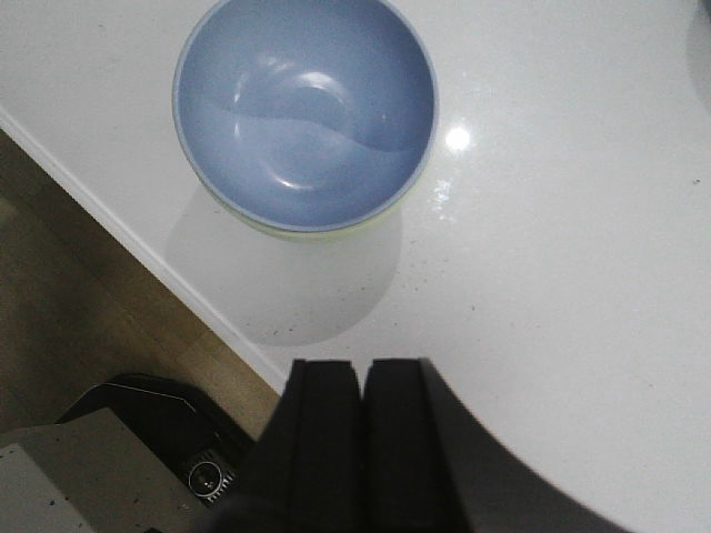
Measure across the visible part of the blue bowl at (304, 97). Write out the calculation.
Real size ≈ 13.4 cm
Edges: (173, 116), (433, 116)
Size in the image = 433 − 173 = 260 px
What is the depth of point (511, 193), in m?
0.347
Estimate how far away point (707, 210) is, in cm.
34.3
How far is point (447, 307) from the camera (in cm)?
32.1
